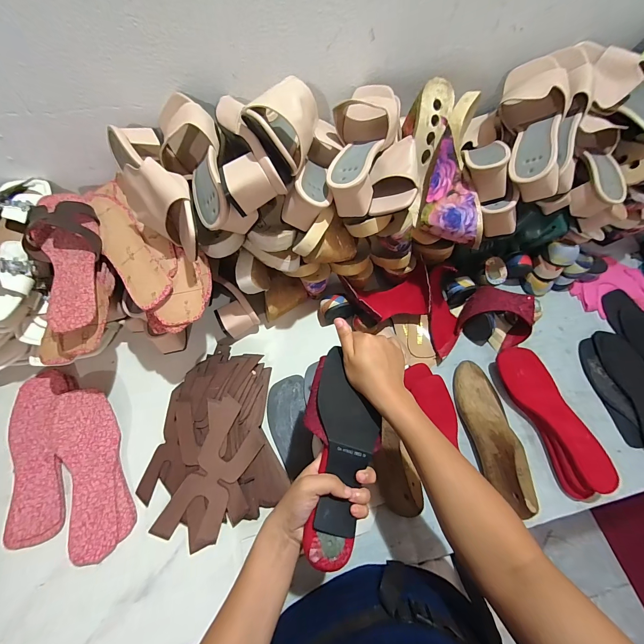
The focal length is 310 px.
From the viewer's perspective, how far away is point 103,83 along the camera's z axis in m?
0.43

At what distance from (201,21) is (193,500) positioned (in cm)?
64.9

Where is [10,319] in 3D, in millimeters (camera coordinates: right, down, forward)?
(-450, -4, 447)

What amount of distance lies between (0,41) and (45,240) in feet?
0.77

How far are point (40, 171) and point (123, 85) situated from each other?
0.720ft

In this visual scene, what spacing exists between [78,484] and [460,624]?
526mm

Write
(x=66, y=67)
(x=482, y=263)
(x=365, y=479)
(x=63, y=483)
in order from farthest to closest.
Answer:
1. (x=482, y=263)
2. (x=63, y=483)
3. (x=66, y=67)
4. (x=365, y=479)

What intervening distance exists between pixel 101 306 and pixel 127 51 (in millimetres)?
340

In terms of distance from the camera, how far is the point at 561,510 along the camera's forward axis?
487mm

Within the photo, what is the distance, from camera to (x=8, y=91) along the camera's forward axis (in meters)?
0.42

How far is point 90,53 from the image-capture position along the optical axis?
1.325 feet

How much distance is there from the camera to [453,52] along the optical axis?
50.4cm

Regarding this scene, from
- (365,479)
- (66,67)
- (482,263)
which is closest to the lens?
(365,479)

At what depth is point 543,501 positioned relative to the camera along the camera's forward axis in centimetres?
49.8

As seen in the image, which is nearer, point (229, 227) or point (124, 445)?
point (229, 227)

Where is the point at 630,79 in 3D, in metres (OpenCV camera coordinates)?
(0.492, -0.386, 0.492)

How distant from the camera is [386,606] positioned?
33.0cm

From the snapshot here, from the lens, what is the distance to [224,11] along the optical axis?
39.8 cm

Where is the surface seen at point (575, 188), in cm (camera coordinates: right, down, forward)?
(45.2, -23.7, 55.1)

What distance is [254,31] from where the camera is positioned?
42.0 cm

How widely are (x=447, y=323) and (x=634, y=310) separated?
0.40 meters

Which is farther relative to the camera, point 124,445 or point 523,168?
point 124,445
